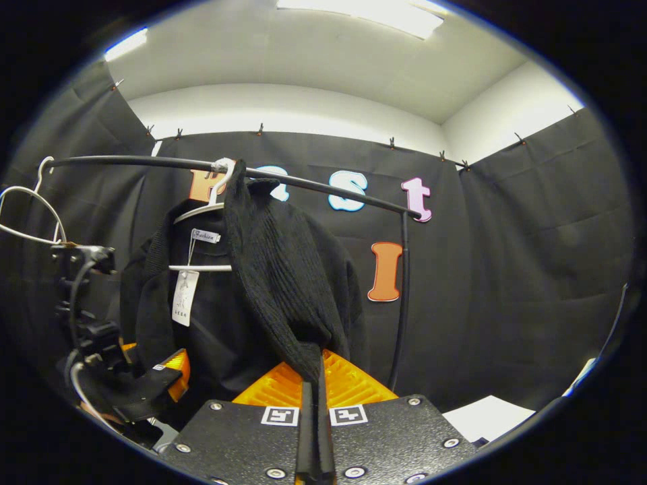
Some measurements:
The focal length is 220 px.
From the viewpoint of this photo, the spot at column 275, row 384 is 0.090 m away.
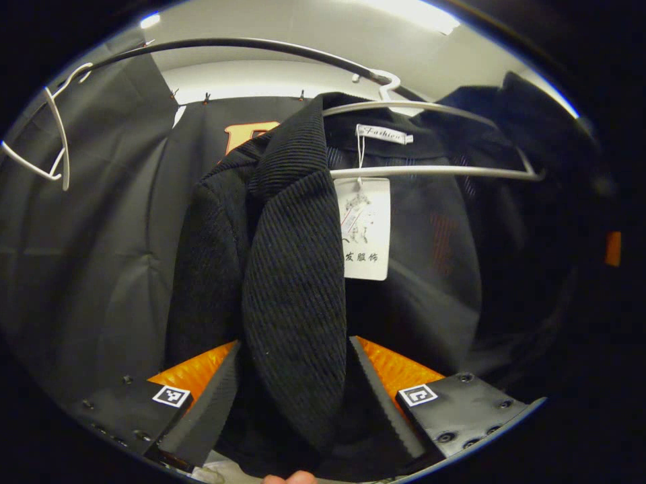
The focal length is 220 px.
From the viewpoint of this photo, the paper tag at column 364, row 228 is 0.157 m away.
